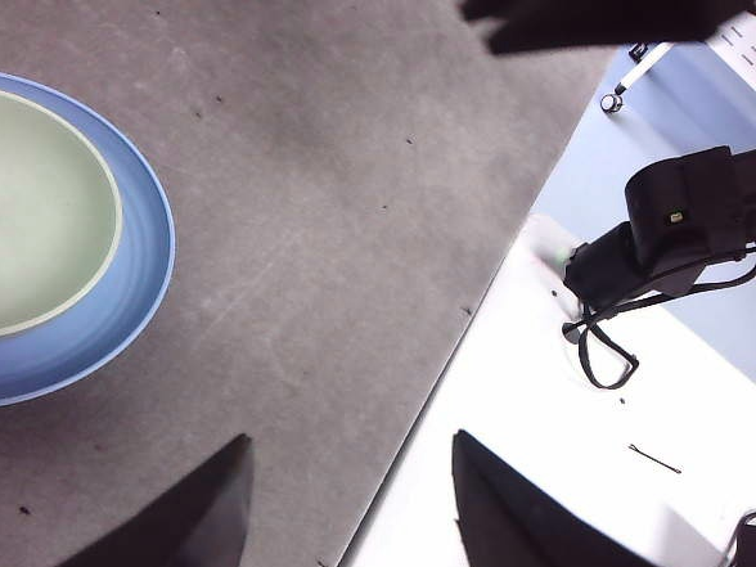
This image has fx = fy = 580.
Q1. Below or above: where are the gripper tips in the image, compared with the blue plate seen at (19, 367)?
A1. Below.

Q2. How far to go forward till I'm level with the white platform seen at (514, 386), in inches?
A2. Approx. 12 inches.

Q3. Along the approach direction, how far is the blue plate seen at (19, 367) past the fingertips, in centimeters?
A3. Approx. 16 centimeters.

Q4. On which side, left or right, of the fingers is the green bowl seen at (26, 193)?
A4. Left.

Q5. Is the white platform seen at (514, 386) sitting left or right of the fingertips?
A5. Right.

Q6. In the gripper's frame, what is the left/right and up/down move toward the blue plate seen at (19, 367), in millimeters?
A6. 165 millimeters to the left, 57 millimeters down.

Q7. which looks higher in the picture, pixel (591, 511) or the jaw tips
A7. The jaw tips.

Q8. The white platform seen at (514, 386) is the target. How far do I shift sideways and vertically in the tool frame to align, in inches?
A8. 5 inches to the right, 6 inches down.

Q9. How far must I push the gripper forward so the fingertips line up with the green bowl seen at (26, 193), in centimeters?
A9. Approx. 24 centimeters.

